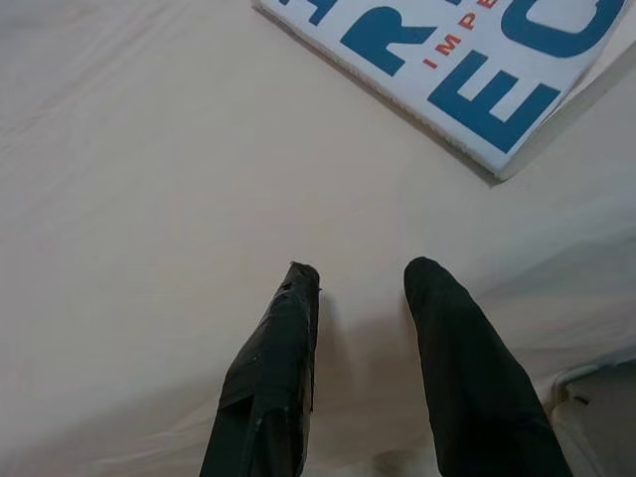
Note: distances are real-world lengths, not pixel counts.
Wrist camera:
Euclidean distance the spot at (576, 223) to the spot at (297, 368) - 105mm
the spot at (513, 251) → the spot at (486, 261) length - 9mm
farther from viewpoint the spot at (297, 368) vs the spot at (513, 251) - the spot at (513, 251)
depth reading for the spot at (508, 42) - 140mm
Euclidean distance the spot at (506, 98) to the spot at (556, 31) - 26mm
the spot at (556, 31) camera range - 131mm
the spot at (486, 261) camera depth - 131mm
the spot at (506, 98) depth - 135mm
